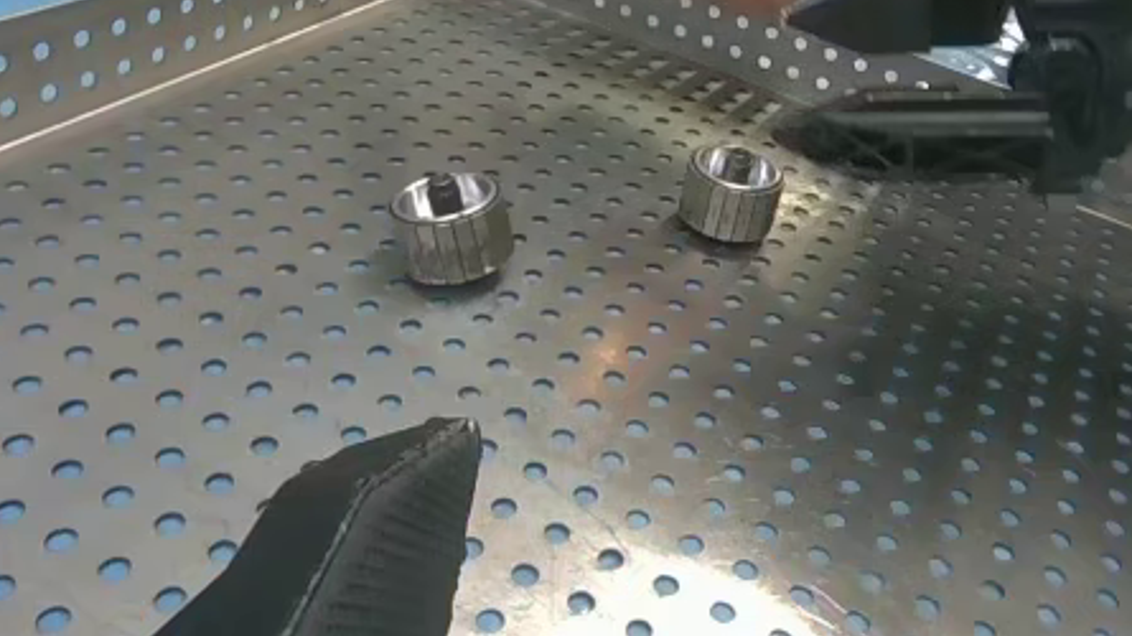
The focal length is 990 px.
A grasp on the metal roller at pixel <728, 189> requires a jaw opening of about 1.3 inches.
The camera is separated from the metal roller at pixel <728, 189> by 13.5 inches.
